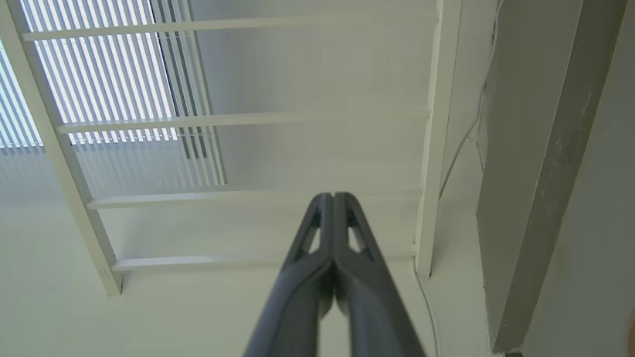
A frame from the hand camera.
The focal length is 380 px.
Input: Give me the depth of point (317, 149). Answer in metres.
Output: 1.085
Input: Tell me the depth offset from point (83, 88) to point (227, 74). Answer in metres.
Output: 0.145
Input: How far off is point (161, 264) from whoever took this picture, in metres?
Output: 1.044
